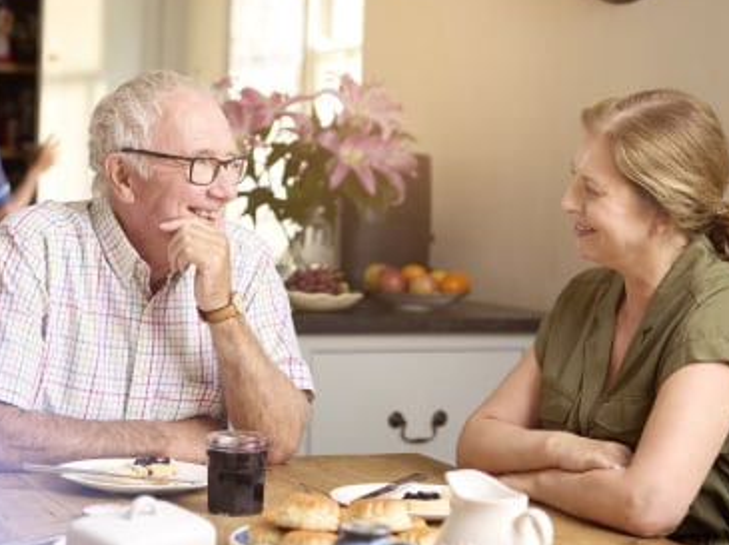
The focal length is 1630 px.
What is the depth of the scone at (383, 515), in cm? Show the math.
Edges: (345, 506), (424, 523)
Physical size ~ 8.3 cm
Apparent size = sqrt((424 - 345)**2 + (523 - 506)**2) = 81 px
Distance from the camera = focal length * physical size / apparent size = 1630 * 8.3 / 81 = 167.0 cm
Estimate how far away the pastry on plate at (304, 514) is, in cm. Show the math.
Edges: (268, 513), (340, 518)
Physical size ~ 7.3 cm
Apparent size = sqrt((340 - 268)**2 + (518 - 513)**2) = 72 px
Distance from the camera = focal length * physical size / apparent size = 1630 * 7.3 / 72 = 165.3 cm
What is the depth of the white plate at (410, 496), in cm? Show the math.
Edges: (329, 492), (449, 504)
Physical size ~ 14.1 cm
Apparent size = sqrt((449 - 329)**2 + (504 - 492)**2) = 121 px
Distance from the camera = focal length * physical size / apparent size = 1630 * 14.1 / 121 = 189.9 cm
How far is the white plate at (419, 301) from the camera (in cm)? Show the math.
Edges: (374, 298), (462, 298)
Physical size ~ 19.0 cm
Apparent size = 462 - 374 = 88 px
Distance from the camera = focal length * physical size / apparent size = 1630 * 19.0 / 88 = 351.9 cm
